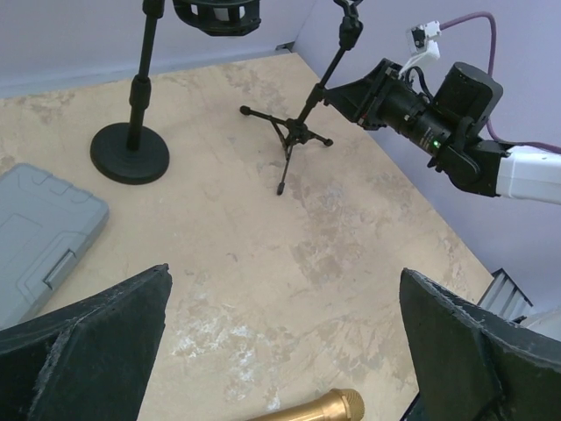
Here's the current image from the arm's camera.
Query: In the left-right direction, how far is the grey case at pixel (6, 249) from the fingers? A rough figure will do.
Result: left 30 centimetres
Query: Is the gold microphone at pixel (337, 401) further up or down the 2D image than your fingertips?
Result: down
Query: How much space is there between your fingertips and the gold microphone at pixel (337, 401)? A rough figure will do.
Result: about 39 centimetres
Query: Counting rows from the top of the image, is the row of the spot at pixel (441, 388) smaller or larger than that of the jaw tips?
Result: larger
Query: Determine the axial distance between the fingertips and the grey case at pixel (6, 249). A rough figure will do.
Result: about 15 centimetres
